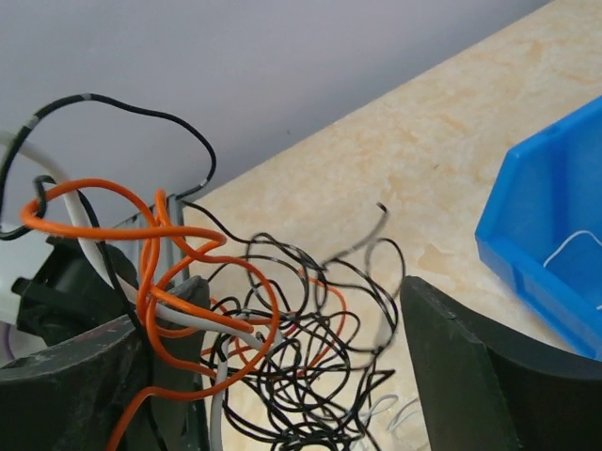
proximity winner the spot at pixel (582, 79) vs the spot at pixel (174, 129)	the spot at pixel (582, 79)
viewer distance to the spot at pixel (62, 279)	0.33 meters
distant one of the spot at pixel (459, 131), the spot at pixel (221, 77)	the spot at pixel (221, 77)
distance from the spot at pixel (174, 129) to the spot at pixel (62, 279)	0.33 meters
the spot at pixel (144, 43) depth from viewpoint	0.54 meters
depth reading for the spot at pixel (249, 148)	0.66 meters
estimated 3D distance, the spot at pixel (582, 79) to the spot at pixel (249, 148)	0.46 meters
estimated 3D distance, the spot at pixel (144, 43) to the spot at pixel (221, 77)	0.11 meters
